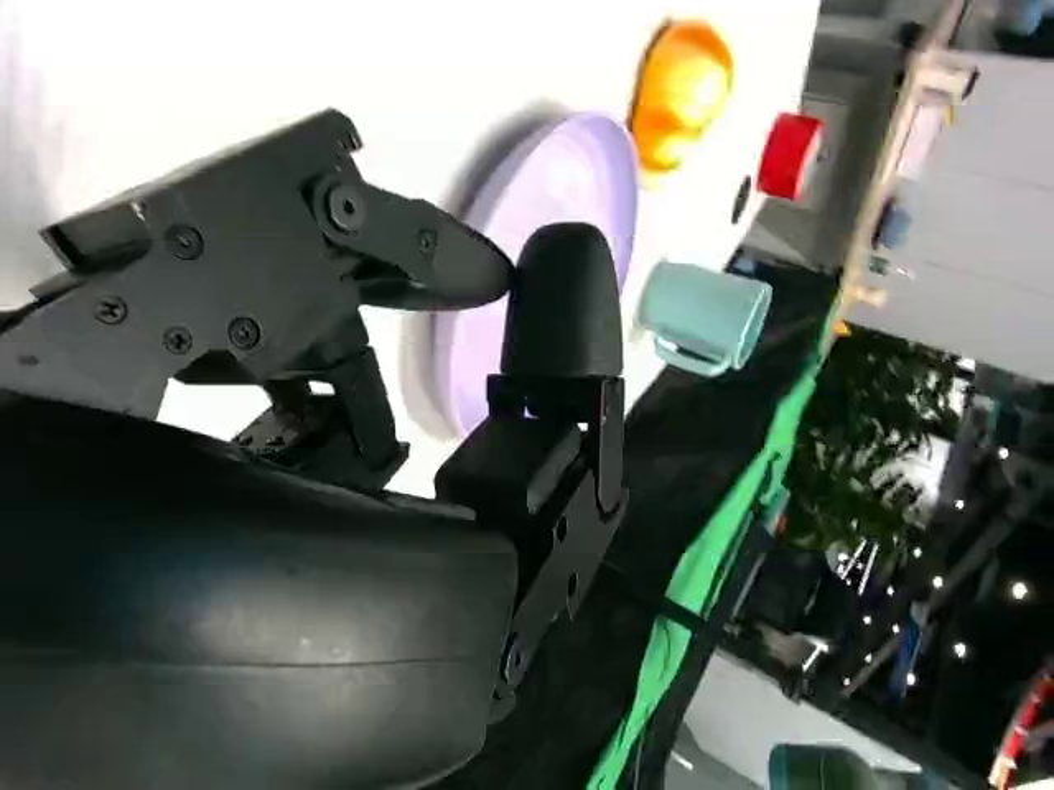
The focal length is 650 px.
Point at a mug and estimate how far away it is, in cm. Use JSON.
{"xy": [704, 318], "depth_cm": 54.7}
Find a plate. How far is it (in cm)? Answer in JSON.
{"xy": [565, 181], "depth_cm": 37.0}
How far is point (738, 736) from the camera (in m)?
1.615
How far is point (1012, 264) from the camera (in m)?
2.128
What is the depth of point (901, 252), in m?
2.256
